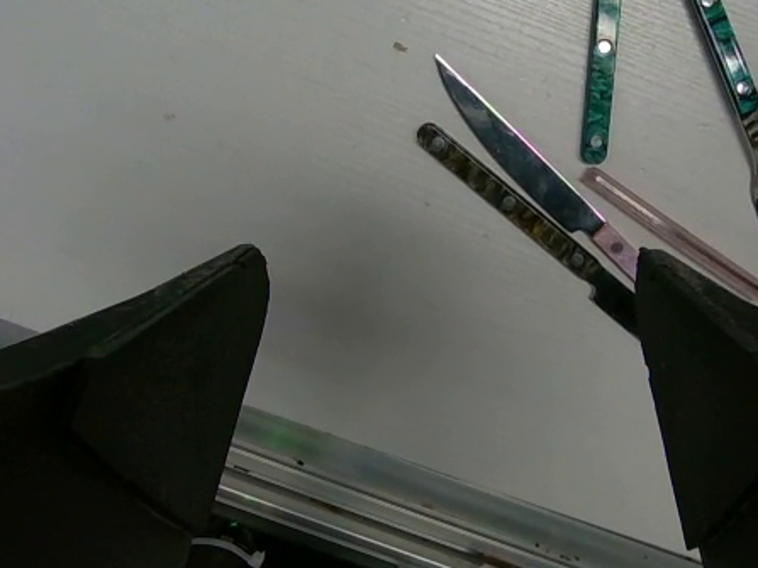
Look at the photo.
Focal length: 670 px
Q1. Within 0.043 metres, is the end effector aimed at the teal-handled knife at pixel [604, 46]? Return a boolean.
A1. false

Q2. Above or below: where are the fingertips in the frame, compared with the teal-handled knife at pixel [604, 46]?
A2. The fingertips appear below the teal-handled knife at pixel [604, 46] in the frame.

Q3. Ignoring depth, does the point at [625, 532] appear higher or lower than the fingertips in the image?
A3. In the image, the point at [625, 532] appears lower than the fingertips.

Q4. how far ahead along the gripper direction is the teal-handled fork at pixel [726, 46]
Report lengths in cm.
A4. About 17.6 centimetres.

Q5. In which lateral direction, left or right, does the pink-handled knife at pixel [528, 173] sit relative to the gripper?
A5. Pretty sure it's right.

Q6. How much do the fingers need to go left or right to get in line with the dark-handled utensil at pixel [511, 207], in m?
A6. Maybe 0.024 metres to the right.

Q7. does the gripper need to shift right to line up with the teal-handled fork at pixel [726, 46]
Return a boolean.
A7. true

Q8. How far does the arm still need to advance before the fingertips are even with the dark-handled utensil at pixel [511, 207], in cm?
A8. 12.4 centimetres.

